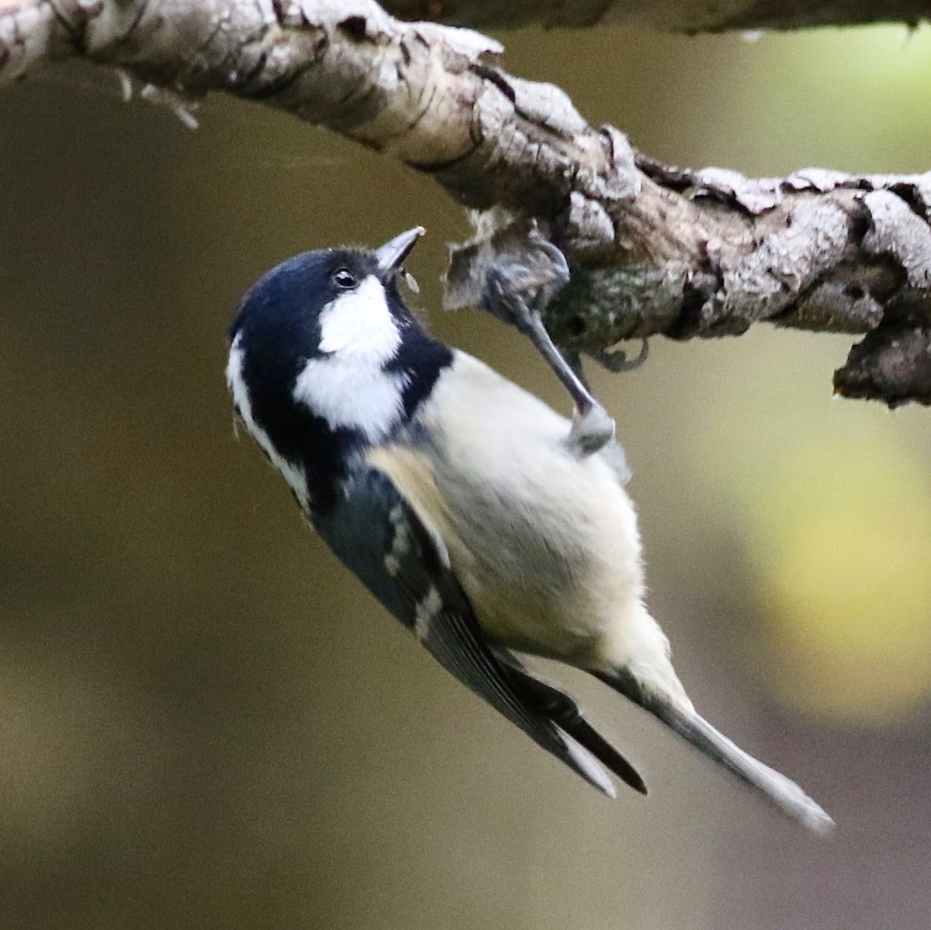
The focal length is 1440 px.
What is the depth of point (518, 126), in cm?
15.6
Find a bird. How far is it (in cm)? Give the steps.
Pixel: (463, 506)
Edge pixels: (259, 278), (822, 832)
Apparent span = √((822 − 259)² + (832 − 278)²) = 790 px
True span ≈ 9.8 cm
Distance from the camera = focal length × true span ÷ apparent span = 1440 × 9.8 ÷ 790 = 17.9 cm
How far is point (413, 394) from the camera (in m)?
0.18
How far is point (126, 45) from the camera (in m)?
0.13
